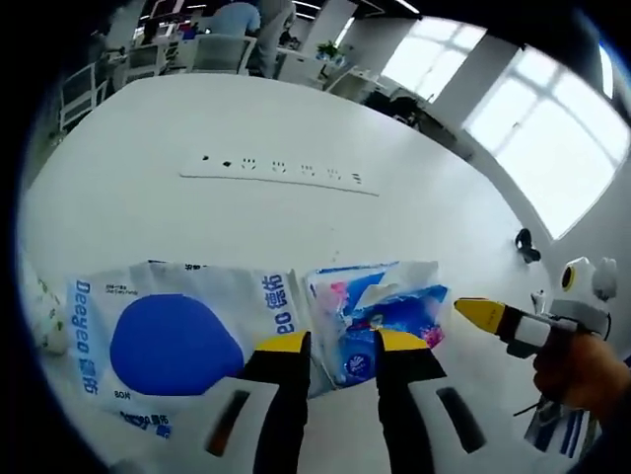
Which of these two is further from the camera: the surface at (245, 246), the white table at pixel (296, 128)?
The white table at pixel (296, 128), by depth.
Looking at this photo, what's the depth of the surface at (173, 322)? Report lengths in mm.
Estimated at 105 mm.
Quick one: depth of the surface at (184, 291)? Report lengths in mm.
Approximately 122 mm.
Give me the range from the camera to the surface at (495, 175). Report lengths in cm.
About 170.9 cm.
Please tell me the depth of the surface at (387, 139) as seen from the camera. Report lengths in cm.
54.0 cm from the camera.
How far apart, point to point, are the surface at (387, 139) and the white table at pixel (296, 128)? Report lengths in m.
The distance is about 0.304 m.
